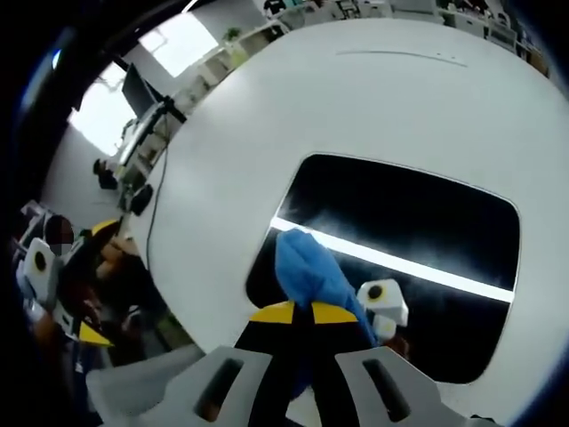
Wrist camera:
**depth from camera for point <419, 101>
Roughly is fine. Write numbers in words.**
sixteen centimetres

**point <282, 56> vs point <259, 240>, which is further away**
point <282, 56>

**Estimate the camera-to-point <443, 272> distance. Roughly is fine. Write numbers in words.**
ten centimetres

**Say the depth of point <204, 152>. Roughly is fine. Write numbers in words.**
thirty-one centimetres

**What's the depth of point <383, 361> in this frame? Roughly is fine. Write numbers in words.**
five centimetres

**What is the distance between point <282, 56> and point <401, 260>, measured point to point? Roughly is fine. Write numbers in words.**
sixty-one centimetres

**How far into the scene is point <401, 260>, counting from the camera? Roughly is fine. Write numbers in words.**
twelve centimetres

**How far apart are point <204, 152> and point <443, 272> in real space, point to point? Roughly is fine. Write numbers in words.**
thirty-eight centimetres

